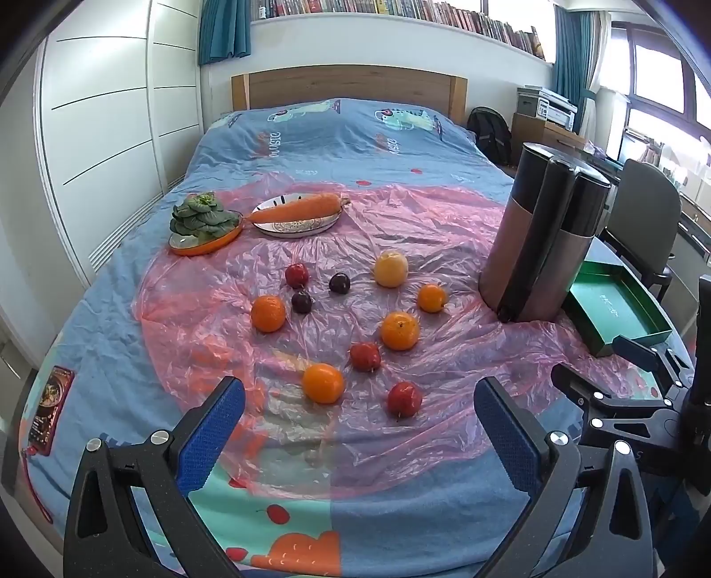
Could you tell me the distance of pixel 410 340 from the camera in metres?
0.30

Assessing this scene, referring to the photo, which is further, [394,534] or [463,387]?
[463,387]

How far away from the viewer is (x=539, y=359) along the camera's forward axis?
277 mm

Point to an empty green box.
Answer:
(617, 306)

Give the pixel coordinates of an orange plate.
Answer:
(210, 246)

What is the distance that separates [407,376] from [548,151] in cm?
31.5

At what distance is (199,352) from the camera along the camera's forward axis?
0.28 meters

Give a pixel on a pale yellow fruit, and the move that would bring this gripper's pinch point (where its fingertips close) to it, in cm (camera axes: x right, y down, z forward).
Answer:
(390, 269), offset (4.6, -7.8, 24.0)

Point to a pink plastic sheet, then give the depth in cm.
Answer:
(444,231), 48.5 cm

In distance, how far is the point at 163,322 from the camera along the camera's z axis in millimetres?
302

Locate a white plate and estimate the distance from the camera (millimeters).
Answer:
[296, 227], 504 millimeters

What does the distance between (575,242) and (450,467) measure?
0.936 ft

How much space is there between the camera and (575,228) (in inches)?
9.25

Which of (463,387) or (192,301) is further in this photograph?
(192,301)

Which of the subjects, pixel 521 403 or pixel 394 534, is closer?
pixel 394 534

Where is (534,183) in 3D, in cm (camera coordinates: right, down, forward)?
(20.6, -13.5, 24.6)

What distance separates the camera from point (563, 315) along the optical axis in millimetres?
349

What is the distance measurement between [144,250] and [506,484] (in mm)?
715

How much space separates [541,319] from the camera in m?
0.33

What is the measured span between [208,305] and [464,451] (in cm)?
35.0

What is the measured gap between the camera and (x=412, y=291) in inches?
14.84

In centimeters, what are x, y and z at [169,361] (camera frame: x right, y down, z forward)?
(-22.0, 7.1, 26.0)
